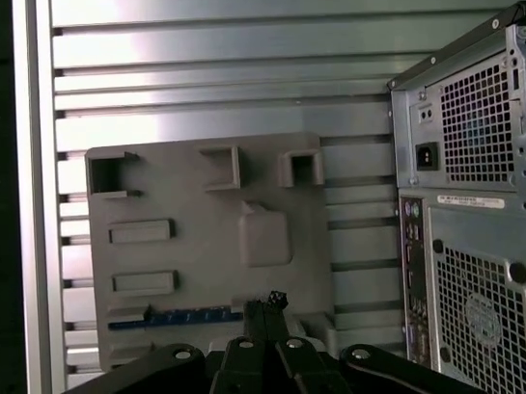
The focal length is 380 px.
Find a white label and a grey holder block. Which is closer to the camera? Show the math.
White label: at (496, 203), depth ≈ 22.1 cm
Grey holder block: at (301, 167), depth ≈ 34.4 cm
Depths: 22.1 < 34.4
Closer: white label
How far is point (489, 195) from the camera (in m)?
0.227
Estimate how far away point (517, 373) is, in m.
0.217
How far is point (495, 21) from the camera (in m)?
0.213
